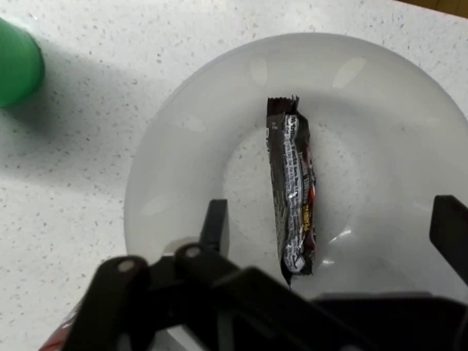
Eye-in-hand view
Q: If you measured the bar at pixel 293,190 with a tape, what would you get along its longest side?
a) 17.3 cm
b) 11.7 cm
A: b) 11.7 cm
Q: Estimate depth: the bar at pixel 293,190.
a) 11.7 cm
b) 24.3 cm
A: b) 24.3 cm
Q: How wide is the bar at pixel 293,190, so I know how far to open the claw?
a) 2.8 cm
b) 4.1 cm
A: a) 2.8 cm
